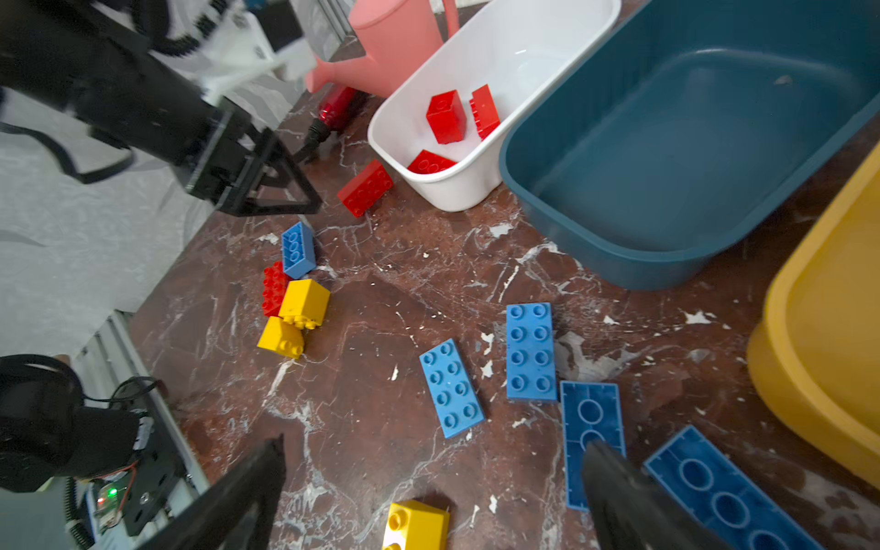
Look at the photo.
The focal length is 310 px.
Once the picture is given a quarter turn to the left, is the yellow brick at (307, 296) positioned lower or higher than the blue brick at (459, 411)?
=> lower
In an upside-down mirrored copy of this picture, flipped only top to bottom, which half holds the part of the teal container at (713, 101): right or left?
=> right
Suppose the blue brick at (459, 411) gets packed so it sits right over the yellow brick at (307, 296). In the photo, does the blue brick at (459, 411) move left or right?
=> left
